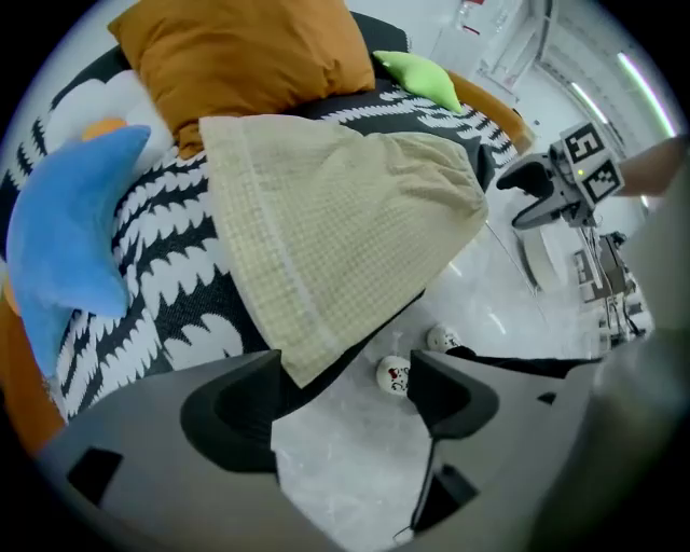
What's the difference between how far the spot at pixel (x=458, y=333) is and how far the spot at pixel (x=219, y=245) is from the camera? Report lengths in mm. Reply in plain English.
Just about 431 millimetres.
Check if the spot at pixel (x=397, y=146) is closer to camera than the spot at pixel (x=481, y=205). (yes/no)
Yes
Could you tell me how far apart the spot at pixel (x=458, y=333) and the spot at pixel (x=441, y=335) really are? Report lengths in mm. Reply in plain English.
Just about 142 millimetres.
